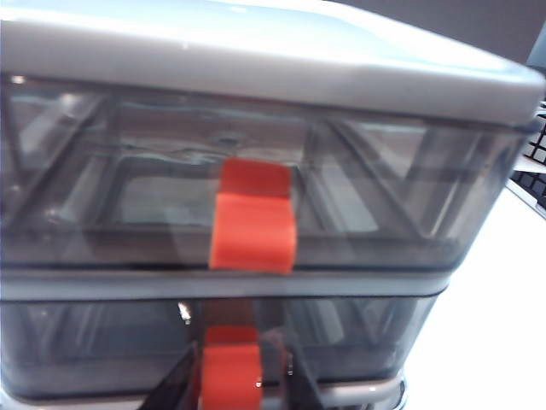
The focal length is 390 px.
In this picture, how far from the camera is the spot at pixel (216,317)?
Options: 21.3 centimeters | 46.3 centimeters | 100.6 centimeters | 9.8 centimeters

9.8 centimeters

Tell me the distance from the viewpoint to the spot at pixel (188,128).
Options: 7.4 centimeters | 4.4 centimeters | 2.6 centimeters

7.4 centimeters

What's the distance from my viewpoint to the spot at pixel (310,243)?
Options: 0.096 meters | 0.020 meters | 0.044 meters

0.096 meters

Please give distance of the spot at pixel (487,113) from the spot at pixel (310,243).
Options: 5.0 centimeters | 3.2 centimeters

5.0 centimeters

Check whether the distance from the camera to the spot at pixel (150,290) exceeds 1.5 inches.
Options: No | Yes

Yes

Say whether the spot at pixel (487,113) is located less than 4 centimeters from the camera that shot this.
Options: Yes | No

No

